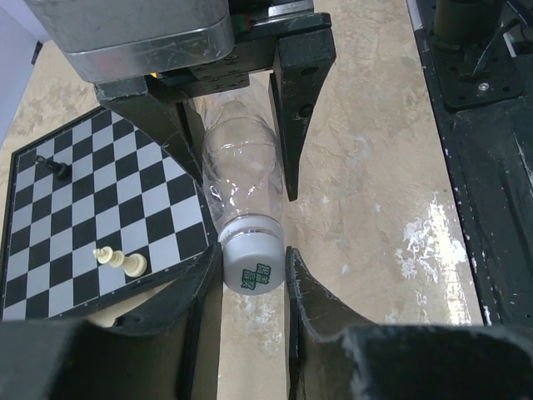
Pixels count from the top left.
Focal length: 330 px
Input: Compute the offset of the labelled bottle from the fingertips (where they meet when closed) in the camera frame, x right, y up, z forward, in centimetres.
Output: (-0.6, 3.9, 1.7)
